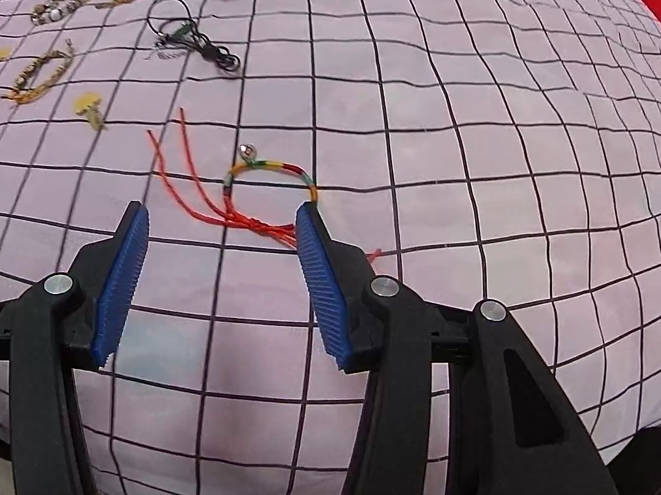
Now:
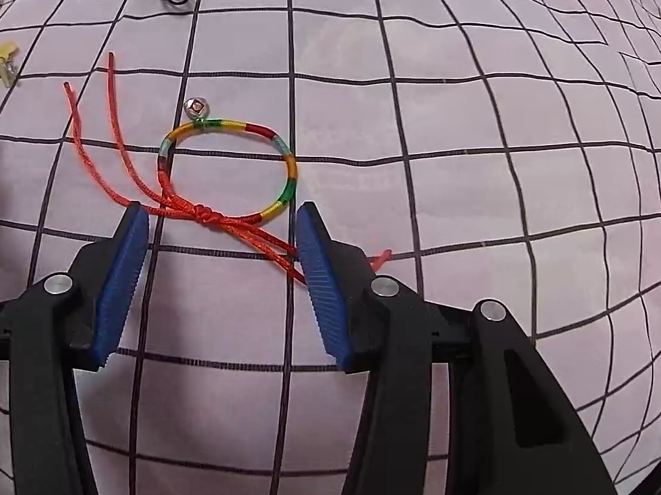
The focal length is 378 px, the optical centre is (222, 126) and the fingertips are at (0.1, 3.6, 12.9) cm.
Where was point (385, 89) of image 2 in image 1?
[381, 138]
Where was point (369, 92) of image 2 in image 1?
[370, 140]
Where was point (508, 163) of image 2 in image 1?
[468, 190]
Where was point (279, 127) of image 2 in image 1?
[305, 165]
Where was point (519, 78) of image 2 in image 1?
[485, 126]
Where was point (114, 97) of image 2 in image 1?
[187, 142]
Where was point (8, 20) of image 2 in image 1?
[85, 72]
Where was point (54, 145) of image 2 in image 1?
[144, 176]
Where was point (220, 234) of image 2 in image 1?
[265, 238]
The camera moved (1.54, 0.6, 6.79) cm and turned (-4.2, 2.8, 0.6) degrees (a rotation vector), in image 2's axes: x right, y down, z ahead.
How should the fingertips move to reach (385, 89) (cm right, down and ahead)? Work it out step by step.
Match in image 1: (381, 138)
Lens distortion: too large to triangulate
Depth: about 15.3 cm
Right of the camera: about 7.1 cm
Down from the camera: about -1.6 cm
From the fingertips = (right, down, depth) - fingertips = (7.1, -1.6, 15.3) - (0.1, 3.6, 12.9) = (7.0, -5.2, 2.4) cm
Between the fingers? no
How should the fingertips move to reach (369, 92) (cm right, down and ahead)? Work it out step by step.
Match in image 1: (370, 140)
Lens distortion: too large to triangulate
Depth: about 15.4 cm
Right of the camera: about 6.4 cm
Down from the camera: about -1.5 cm
From the fingertips = (right, down, depth) - fingertips = (6.4, -1.5, 15.4) - (0.1, 3.6, 12.9) = (6.3, -5.1, 2.5) cm
Between the fingers? no
